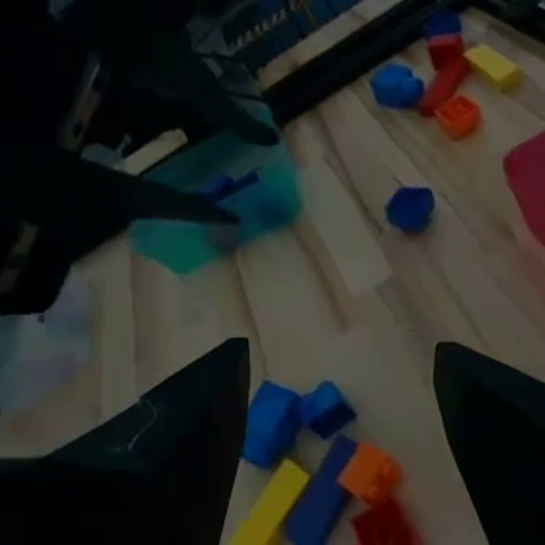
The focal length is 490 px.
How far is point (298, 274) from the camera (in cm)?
47.0
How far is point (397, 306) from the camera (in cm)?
39.8
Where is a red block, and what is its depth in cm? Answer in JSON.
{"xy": [453, 74], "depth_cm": 51.5}
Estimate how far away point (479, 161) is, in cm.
44.8
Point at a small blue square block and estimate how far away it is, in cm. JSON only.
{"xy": [271, 417], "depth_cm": 35.6}
